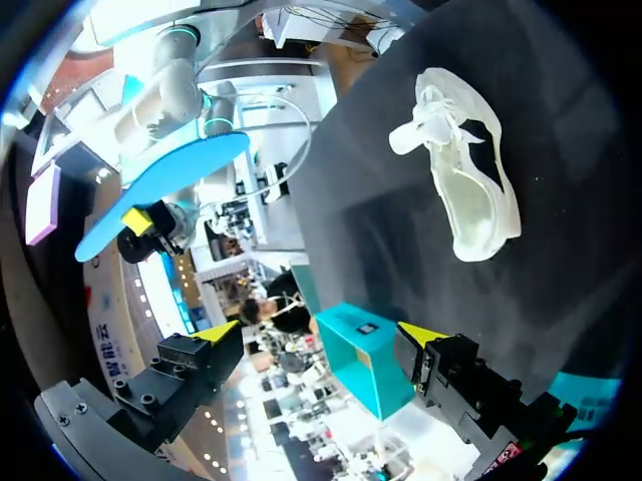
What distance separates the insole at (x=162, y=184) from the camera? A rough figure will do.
Close to 7 inches.
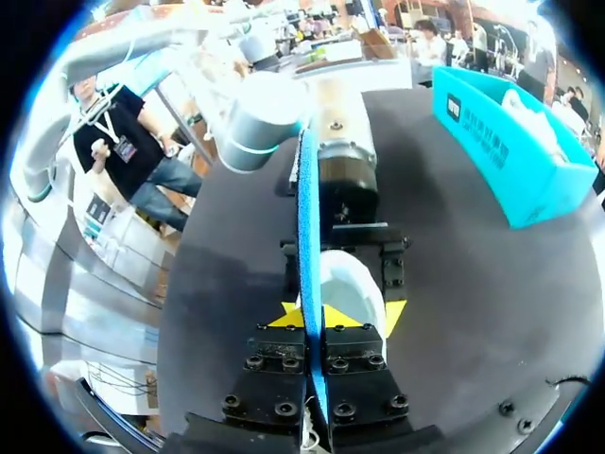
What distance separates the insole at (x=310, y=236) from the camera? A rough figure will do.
Close to 3 inches.
